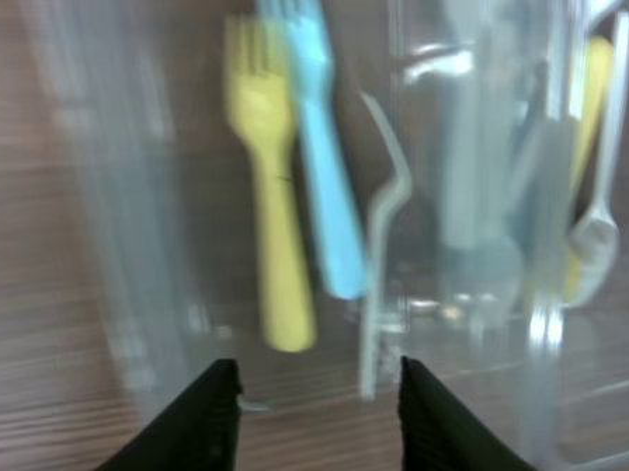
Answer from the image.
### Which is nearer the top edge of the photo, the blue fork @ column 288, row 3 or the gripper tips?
the blue fork @ column 288, row 3

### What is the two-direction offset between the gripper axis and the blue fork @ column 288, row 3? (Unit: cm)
1.4 left, then 7.0 up

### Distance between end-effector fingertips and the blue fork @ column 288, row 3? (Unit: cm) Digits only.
16.1

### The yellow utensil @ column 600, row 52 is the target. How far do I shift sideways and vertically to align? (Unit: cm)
14.0 right, then 4.8 up

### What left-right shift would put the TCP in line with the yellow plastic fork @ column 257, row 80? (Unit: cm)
2.5 left

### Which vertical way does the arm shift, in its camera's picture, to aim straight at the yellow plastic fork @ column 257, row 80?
up

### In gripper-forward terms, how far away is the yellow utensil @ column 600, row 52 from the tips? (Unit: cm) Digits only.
17.0

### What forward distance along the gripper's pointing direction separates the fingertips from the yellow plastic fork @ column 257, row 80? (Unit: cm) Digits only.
11.7

